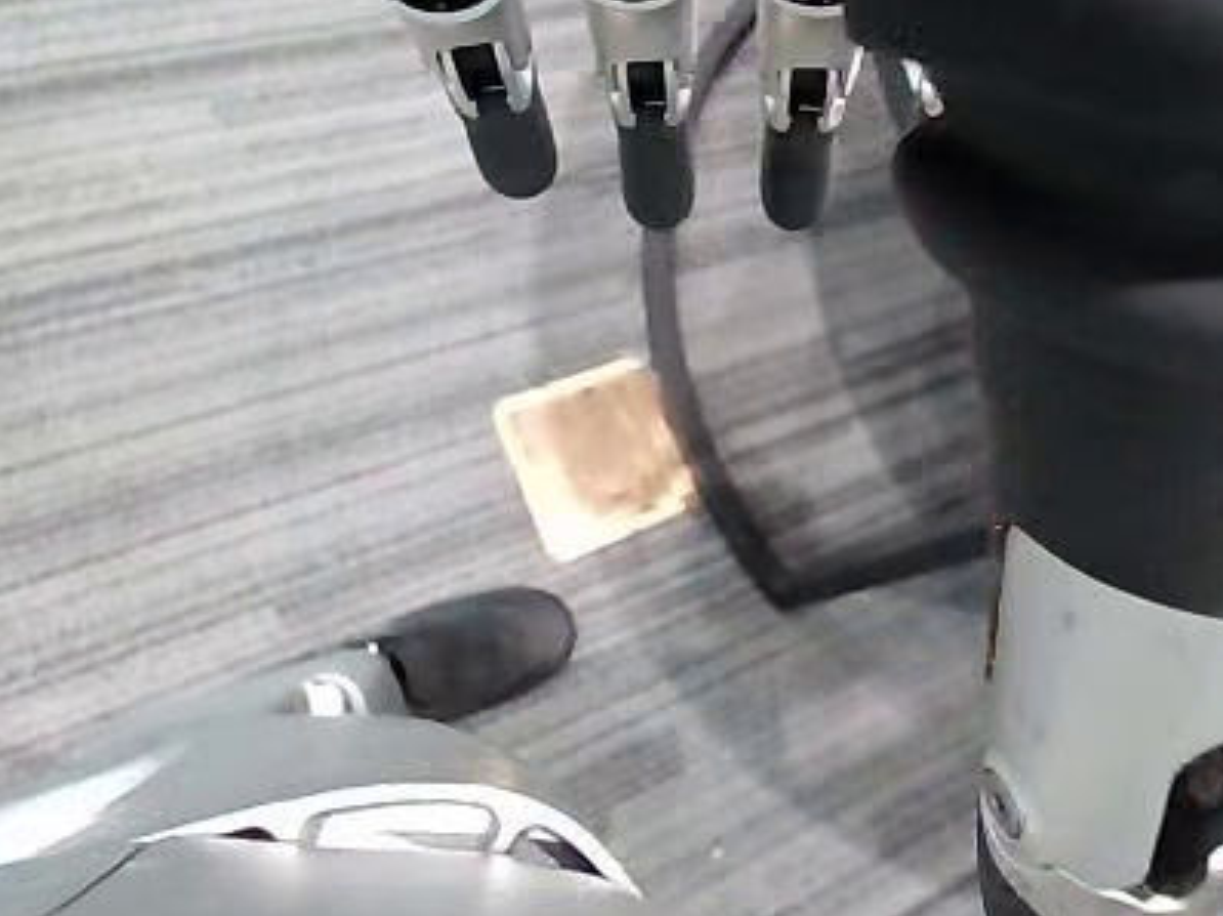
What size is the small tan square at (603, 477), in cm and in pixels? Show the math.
Actual size: about 10.1 cm
Edges: (565, 378), (626, 535)
Apparent size = sqrt((626 - 565)^2 + (535 - 378)^2) = 168 px
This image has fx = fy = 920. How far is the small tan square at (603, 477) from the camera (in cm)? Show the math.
Distance from the camera = focal length * actual size / apparent size = 920 * 10.1 / 168 = 55.3 cm
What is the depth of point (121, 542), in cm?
47.0
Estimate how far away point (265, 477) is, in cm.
49.5
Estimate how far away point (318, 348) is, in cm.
51.9
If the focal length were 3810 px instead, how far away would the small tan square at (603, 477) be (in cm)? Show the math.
Distance from the camera = focal length * actual size / apparent size = 3810 * 10.1 / 168 = 229.1 cm
